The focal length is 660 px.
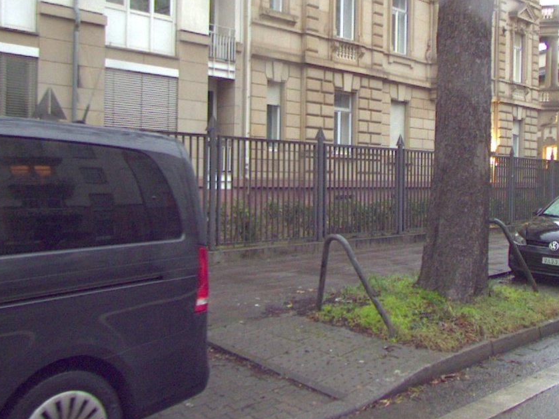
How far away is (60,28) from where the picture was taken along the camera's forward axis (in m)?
14.5

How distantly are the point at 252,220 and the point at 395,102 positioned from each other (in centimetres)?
1237

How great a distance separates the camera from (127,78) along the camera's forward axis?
15807mm

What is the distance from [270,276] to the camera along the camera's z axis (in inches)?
355

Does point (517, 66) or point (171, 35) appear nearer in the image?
point (171, 35)

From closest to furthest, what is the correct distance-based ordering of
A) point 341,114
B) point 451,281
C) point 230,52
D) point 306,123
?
point 451,281
point 230,52
point 306,123
point 341,114

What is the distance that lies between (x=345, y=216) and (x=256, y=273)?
629 centimetres

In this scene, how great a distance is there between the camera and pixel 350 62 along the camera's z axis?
2113 cm

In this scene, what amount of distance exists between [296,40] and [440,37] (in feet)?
42.7

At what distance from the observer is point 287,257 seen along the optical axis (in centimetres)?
1098

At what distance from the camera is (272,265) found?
10.0m

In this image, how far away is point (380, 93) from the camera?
22.5 meters

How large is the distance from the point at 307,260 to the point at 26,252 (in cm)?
794

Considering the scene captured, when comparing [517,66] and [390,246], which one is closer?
[390,246]

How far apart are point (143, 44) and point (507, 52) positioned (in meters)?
18.7

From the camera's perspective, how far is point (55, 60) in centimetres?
1446

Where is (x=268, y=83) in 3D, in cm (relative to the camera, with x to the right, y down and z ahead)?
(-33, -357, 1928)

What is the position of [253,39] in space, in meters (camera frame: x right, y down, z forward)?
(-0.73, -4.64, 18.58)

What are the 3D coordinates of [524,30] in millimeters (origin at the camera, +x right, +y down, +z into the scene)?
(11365, -7978, 30412)

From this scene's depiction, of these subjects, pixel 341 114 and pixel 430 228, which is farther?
pixel 341 114

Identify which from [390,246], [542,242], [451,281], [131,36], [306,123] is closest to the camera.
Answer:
[451,281]

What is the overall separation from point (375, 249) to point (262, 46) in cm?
828

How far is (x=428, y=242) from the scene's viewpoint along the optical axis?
7.50 metres
